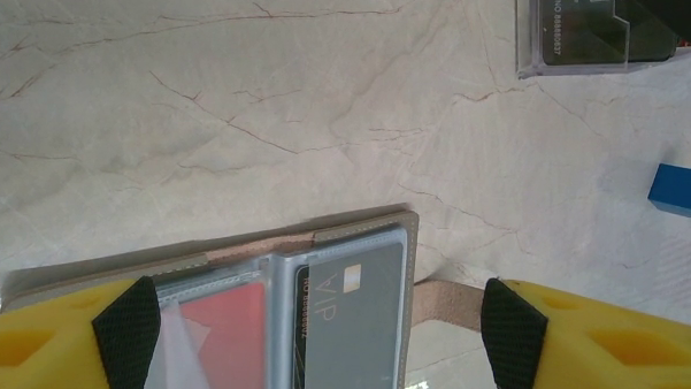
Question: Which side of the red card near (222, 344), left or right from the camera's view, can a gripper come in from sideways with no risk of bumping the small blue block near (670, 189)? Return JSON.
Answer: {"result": "left"}

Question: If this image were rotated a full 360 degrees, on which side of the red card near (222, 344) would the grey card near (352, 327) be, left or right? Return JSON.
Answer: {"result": "right"}

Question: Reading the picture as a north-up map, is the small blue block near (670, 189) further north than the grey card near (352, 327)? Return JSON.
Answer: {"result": "yes"}

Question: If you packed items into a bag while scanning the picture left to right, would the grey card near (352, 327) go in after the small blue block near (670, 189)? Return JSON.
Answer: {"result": "no"}

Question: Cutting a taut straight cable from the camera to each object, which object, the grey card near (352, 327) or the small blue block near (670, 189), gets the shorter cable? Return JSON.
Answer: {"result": "the grey card"}

